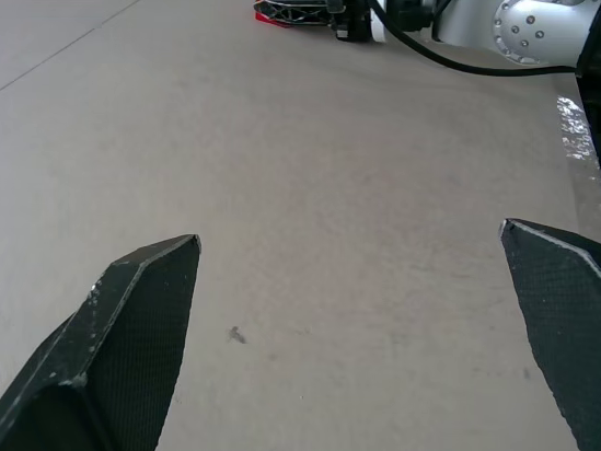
1. Give me the depth of the spot at (484, 382).
Approx. 17.8 centimetres.
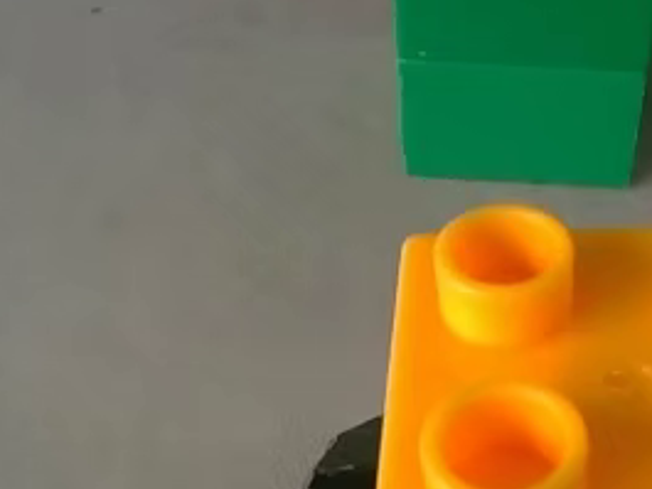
2. Give me the depth of the spot at (589, 347).
Approx. 7.0 centimetres.
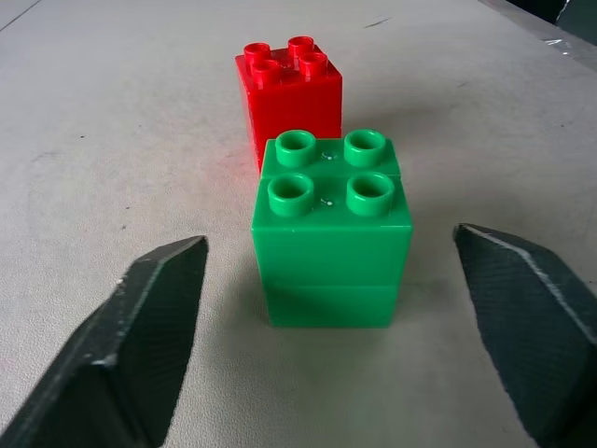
3. Give me the depth of the spot at (44, 283).
Approx. 11.4 centimetres.
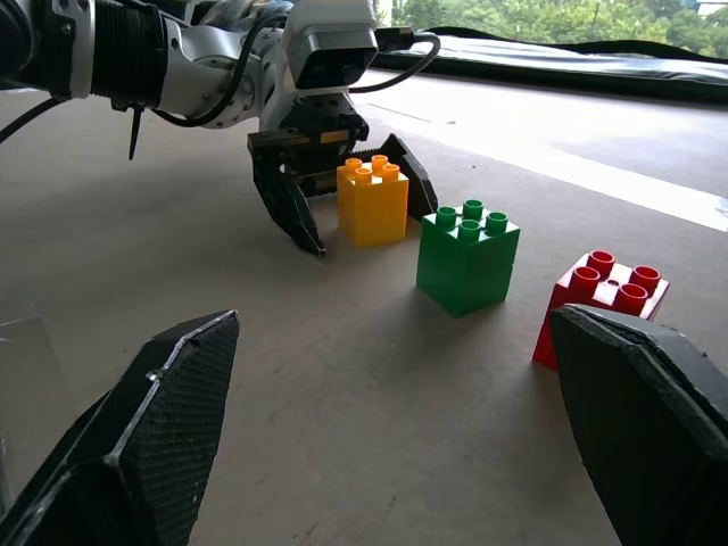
4. Give me the depth of the spot at (354, 321).
Approx. 20.6 centimetres.
